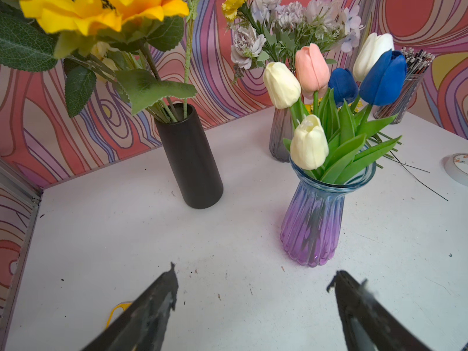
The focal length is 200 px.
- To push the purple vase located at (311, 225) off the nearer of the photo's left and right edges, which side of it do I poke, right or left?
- left
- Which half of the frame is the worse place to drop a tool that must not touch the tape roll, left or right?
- right
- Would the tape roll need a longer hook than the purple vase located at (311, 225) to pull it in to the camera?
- yes
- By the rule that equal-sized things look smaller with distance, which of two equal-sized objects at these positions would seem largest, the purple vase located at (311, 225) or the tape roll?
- the purple vase
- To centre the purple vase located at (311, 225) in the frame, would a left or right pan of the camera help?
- right
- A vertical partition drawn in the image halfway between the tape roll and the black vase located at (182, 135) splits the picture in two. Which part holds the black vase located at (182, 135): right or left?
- left
